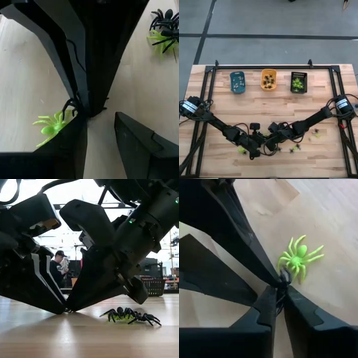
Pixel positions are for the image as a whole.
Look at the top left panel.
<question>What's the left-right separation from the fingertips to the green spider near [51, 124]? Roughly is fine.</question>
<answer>My estimate is 4cm to the left.</answer>
